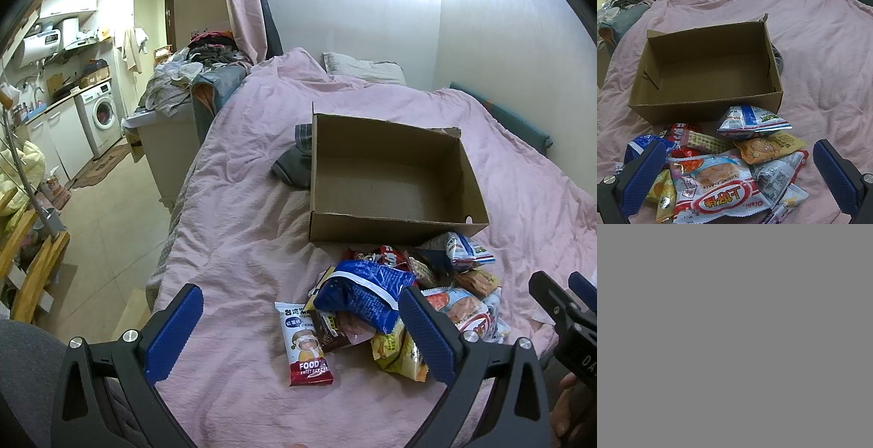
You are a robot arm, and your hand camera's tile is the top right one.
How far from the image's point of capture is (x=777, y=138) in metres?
0.28

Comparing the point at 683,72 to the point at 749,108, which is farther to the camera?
the point at 683,72

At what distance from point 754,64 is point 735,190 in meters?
0.31

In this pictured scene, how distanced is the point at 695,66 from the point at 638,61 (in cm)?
26.8

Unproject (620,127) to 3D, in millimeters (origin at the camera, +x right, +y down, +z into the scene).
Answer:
(-269, 45, 359)

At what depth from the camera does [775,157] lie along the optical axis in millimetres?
235

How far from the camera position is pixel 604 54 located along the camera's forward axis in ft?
2.42

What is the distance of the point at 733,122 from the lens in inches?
10.38

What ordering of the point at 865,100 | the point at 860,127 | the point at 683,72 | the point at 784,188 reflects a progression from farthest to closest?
the point at 683,72 > the point at 865,100 > the point at 860,127 > the point at 784,188

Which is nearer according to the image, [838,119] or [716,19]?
[838,119]

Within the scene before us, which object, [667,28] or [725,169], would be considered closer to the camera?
[725,169]

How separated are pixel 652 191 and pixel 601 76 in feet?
3.27

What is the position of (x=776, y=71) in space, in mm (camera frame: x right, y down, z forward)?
(72, -70, 303)

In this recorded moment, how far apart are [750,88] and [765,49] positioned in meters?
0.09

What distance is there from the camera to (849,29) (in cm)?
59.4

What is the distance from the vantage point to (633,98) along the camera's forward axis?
307 mm

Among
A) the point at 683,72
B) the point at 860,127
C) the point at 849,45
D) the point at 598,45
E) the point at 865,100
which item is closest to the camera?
the point at 860,127

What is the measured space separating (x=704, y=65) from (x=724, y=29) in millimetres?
112

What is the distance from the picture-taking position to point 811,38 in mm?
539

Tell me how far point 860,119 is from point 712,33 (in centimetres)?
36.5

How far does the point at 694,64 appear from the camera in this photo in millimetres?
444

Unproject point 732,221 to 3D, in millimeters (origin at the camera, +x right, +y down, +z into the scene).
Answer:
(-4, 144, 202)

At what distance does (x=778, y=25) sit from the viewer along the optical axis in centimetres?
67.0
